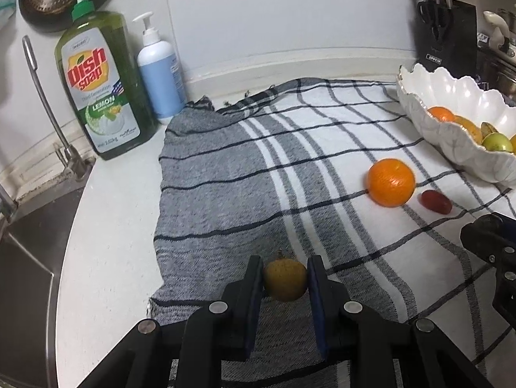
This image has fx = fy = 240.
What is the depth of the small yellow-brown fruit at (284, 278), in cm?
11.7
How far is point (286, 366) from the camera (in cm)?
12.5
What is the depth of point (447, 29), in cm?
30.2
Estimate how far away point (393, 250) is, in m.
0.179
